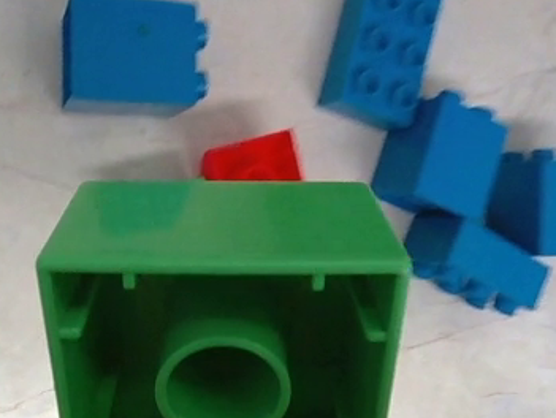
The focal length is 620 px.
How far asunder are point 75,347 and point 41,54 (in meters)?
0.172

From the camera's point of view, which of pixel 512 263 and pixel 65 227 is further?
pixel 512 263

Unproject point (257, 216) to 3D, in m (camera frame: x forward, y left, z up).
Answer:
(0.063, 0.002, -0.001)

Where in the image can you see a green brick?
(224,338)

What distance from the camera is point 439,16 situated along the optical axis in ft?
0.887

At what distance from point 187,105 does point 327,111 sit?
2.82 inches

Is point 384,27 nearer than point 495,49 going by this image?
Yes

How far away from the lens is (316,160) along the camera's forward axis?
0.247 m

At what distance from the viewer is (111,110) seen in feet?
0.664

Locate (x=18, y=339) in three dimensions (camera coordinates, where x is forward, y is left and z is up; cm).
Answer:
(20.1, 8.8, -4.4)

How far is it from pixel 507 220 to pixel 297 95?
10.4cm

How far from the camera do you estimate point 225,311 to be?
0.061 m

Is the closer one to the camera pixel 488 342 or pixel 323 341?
pixel 323 341

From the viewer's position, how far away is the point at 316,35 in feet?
0.809

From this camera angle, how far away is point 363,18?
232 mm

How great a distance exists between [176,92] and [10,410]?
0.394ft

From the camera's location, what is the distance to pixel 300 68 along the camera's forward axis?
0.244m

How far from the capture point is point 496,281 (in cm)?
24.4
